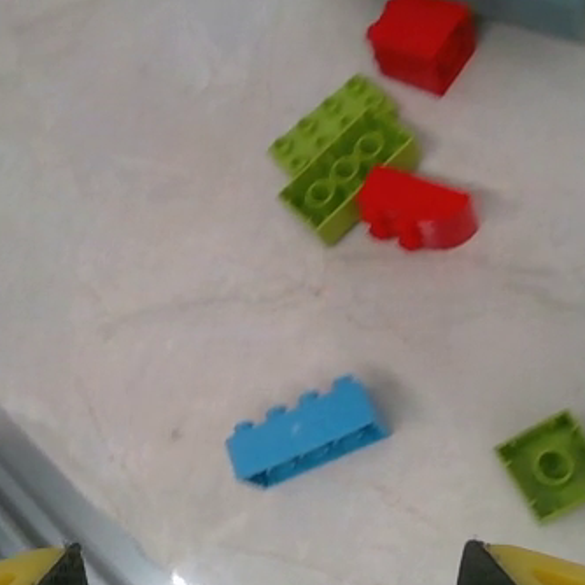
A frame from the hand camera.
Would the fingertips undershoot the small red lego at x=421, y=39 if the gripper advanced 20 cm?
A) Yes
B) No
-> A
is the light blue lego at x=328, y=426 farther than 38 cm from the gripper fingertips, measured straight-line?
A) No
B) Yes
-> A
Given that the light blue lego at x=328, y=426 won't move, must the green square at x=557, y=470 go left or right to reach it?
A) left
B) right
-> A
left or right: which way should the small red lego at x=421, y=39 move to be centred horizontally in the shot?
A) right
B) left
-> B
